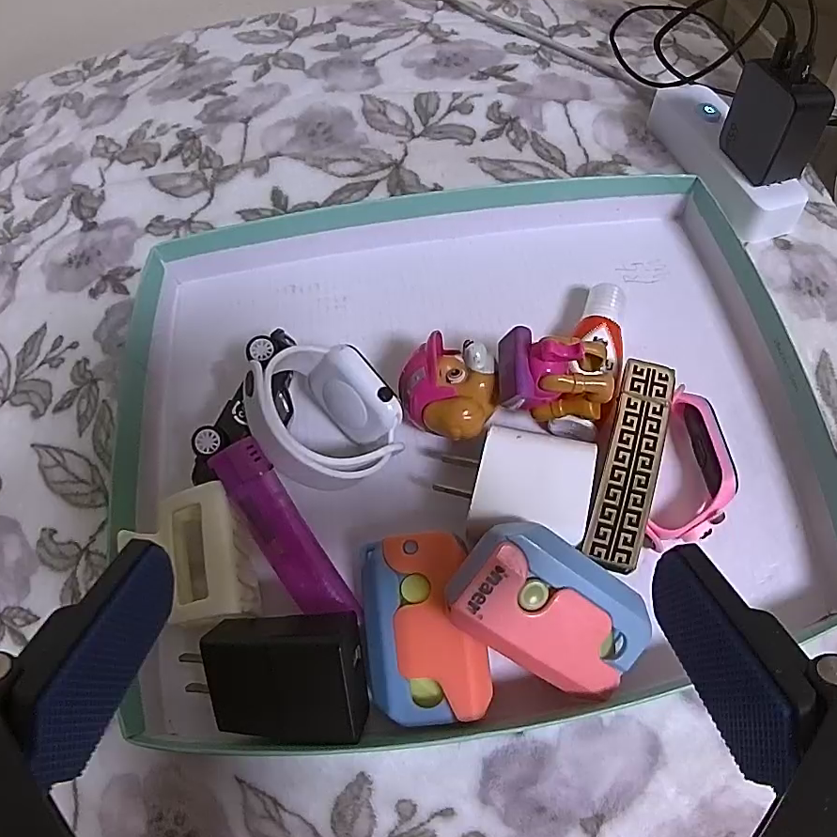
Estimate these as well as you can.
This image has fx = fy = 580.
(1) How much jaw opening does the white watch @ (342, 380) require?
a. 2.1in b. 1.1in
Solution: a
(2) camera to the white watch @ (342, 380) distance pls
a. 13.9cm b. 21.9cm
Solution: b
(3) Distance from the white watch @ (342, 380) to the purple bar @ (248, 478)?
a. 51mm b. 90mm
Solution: a
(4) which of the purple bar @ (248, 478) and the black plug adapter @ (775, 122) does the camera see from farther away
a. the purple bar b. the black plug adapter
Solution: b
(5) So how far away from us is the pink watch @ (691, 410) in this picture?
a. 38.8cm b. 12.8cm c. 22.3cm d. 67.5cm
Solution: c
